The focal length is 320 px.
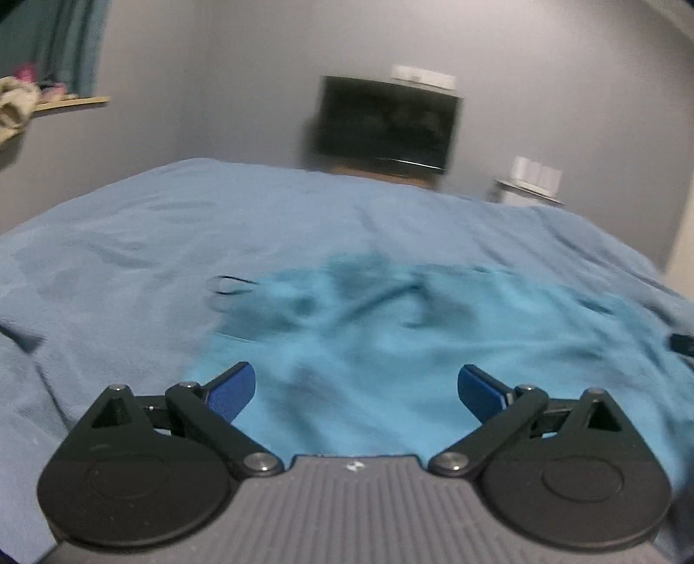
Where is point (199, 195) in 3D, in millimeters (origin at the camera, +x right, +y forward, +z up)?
(-344, 652, 219)

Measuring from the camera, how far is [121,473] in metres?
0.045

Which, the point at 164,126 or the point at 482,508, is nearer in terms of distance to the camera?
the point at 482,508

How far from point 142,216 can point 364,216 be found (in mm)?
461

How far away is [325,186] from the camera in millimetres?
861

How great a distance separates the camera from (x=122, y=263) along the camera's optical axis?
35.4 centimetres

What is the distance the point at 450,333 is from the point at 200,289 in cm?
28.5

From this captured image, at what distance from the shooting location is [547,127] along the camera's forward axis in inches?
60.30

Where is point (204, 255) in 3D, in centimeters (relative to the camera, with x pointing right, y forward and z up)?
(-21.0, 42.5, 5.1)

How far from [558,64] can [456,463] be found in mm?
2320

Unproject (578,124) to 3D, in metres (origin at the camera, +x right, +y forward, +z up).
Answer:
(1.454, 1.458, 1.068)

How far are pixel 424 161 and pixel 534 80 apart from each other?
3.088 feet

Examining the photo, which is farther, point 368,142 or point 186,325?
point 368,142

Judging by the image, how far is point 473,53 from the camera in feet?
4.709

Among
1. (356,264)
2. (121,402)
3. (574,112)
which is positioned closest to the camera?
(121,402)

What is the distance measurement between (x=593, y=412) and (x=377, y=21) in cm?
217.3

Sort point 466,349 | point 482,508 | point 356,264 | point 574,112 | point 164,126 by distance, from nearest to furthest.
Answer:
point 482,508 < point 466,349 < point 356,264 < point 574,112 < point 164,126

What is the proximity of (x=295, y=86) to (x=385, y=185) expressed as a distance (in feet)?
4.254

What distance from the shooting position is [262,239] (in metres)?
0.504

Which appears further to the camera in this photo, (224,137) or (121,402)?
(224,137)

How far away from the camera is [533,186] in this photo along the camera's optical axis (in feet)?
5.628

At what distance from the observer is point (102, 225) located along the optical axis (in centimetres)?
41.4

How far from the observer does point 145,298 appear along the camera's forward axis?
0.319 m
